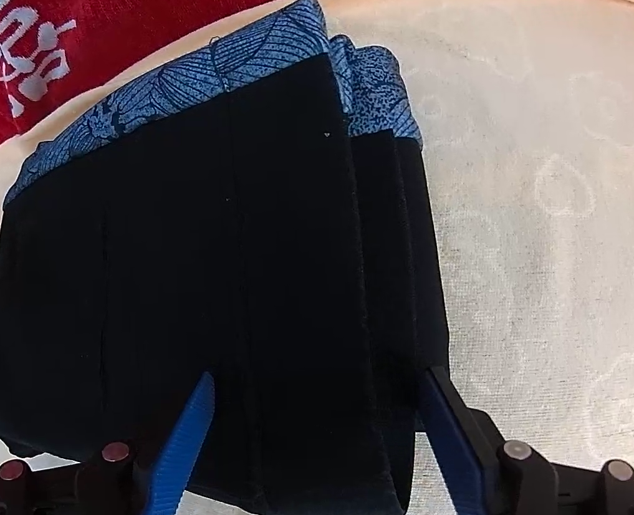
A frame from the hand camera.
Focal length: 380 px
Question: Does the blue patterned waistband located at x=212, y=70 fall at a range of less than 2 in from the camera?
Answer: nope

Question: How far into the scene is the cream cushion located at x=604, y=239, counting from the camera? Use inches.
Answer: 5.0 in

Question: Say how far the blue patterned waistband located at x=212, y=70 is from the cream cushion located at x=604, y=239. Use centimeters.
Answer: 16.9 cm

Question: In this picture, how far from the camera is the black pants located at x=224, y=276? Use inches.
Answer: 4.5 in

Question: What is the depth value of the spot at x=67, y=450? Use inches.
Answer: 5.0 in

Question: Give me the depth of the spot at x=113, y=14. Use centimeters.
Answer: 17.0 cm

